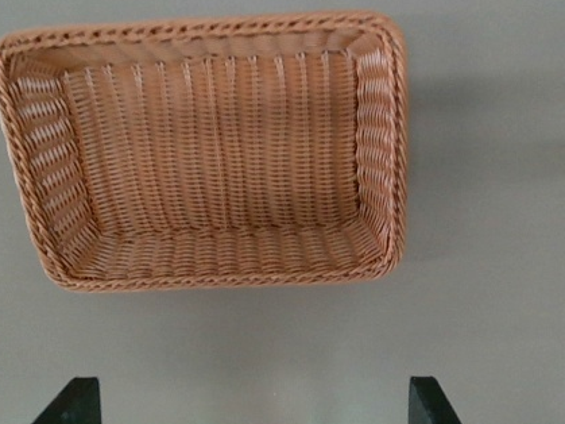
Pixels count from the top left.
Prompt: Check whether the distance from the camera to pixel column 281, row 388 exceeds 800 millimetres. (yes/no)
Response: no

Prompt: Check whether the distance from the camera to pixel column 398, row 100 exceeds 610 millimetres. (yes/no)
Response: no

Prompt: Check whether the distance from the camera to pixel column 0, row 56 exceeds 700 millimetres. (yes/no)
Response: no

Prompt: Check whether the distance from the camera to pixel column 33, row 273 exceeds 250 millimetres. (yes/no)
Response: yes

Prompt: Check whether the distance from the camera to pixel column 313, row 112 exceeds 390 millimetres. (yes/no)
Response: yes

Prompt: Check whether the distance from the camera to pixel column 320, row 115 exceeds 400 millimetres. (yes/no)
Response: yes

